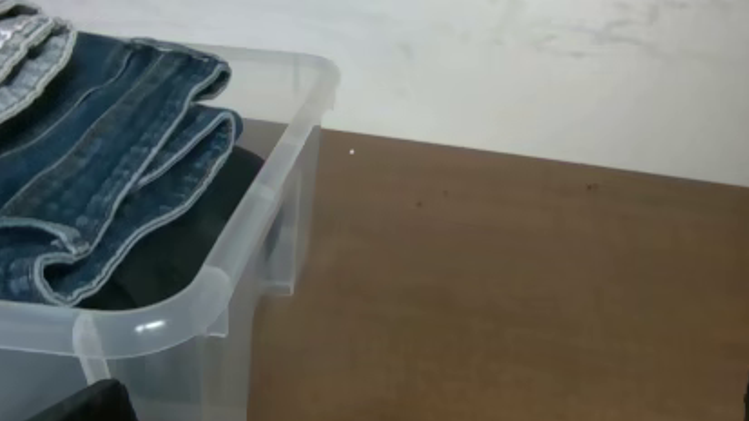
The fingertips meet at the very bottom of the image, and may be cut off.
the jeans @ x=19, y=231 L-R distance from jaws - Left by 0.15 m
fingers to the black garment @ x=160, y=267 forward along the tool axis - 0.15 m
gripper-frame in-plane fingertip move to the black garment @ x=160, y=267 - Left by 0.11 m; down by 0.06 m
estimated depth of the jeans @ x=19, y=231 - 0.23 m
